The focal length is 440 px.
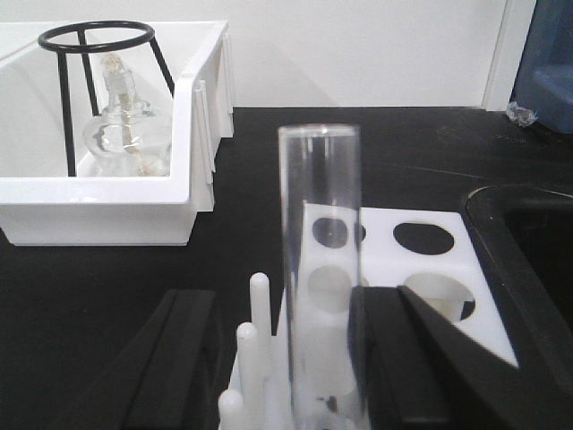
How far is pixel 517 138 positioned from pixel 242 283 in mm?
340

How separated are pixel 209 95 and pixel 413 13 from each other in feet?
0.85

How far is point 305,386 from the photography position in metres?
0.10

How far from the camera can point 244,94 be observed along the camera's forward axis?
54.3 cm

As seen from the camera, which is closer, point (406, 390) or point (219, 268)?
point (406, 390)

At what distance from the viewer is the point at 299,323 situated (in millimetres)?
103

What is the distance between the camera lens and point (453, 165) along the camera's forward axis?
42.0 cm

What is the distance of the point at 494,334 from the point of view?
25.7cm

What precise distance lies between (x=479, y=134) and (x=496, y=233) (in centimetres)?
17.3

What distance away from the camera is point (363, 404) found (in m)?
0.09

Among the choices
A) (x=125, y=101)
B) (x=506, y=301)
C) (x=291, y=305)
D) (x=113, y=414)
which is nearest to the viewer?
(x=113, y=414)

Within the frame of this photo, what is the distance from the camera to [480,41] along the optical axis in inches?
19.64

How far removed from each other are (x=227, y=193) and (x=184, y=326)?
0.29 meters

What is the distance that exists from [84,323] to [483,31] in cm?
48.1

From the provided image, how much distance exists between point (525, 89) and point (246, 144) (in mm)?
308

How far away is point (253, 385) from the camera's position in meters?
0.18

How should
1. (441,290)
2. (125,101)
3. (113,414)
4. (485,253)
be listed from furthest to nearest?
(125,101) > (485,253) > (441,290) > (113,414)

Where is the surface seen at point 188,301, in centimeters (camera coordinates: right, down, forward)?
(-2.3, 2.3, 10.4)

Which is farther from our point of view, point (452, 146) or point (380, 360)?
point (452, 146)

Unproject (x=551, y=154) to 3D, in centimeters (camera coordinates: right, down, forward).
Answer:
(25.6, -4.6, 43.4)

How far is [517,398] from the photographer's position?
65 millimetres

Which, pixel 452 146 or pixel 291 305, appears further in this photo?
pixel 452 146

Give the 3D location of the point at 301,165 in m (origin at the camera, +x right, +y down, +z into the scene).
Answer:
(0.003, -0.008, 0.093)
